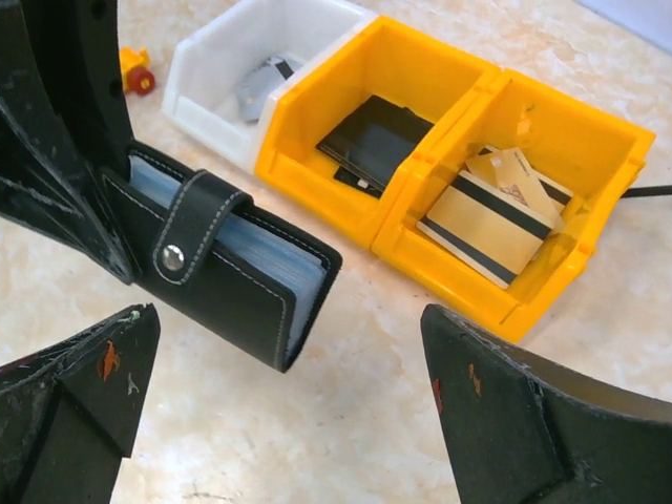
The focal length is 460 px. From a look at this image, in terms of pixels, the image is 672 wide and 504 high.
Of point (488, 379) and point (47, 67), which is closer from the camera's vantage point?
point (488, 379)

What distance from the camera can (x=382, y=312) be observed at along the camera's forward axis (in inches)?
13.85

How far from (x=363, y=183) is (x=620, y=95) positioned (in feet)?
0.936

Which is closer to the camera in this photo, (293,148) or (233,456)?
(233,456)

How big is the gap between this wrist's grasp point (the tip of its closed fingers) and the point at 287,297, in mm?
17

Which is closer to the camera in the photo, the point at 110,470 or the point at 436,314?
the point at 110,470

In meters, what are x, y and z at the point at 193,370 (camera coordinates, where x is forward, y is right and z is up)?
(0.325, -0.105, -0.087)

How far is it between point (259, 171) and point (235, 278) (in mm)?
223

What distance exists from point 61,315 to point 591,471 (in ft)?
1.235

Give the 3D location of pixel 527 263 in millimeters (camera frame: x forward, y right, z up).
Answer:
(365, 147, -8)

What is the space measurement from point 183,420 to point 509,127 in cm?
35.1

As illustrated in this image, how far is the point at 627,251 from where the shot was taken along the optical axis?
0.384 meters

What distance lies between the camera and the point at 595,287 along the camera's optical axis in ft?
1.204

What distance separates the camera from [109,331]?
11.2cm

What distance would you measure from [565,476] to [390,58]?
40.9 cm

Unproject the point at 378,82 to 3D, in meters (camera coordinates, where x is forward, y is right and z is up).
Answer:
(0.447, 0.040, 0.165)

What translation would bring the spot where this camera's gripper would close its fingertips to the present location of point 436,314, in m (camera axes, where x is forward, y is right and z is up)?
(-0.008, 0.047, 0.003)

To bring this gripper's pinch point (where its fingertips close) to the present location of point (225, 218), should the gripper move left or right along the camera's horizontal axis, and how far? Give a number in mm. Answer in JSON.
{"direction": "left", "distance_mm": 23}

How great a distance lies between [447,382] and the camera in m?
0.127

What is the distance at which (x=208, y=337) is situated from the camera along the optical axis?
13.29 inches

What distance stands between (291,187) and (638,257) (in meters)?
0.284

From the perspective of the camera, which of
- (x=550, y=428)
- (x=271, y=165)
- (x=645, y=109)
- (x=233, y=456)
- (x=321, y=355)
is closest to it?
(x=550, y=428)

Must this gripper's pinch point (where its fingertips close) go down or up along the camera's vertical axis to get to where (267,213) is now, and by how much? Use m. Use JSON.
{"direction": "up", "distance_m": 0.036}

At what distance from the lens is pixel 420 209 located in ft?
1.183

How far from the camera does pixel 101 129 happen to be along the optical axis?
0.191 m

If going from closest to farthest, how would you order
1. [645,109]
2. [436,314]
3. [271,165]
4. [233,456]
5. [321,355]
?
[436,314] < [233,456] < [321,355] < [271,165] < [645,109]

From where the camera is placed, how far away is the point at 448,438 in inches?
4.98
